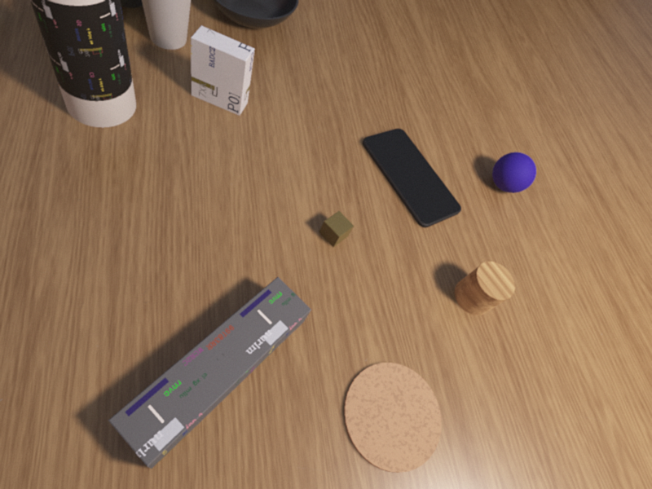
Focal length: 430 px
Please report the distance between the lens and the box at [209, 372].
=> Somewhere near 36.3cm.
Please compute the straight-line distance between the coaster at [392, 417] and the spot at pixel [181, 423].
=> My estimate is 19.8cm.
I'm trying to figure out how much farther back the ball at [514, 172] is than the cylinder at [484, 288]. Any idea?
=> by 11.2cm
How long would a straight line from the ball at [514, 172] to the box at [209, 372] be?
=> I'd say 46.3cm.
How far does the coaster at [392, 417] lie from the point of view of this shot?
=> Roughly 41.9cm.
how much further is the spot at pixel [254, 82] than the spot at pixel [201, 47] from the cam
=> About 10.7cm further away.
Compared to the spot at pixel [181, 423], how much farther from the lens is the spot at pixel [212, 73]?
=> by 18.1cm
the depth at the spot at pixel [465, 353]?
=> 47.9cm or so.
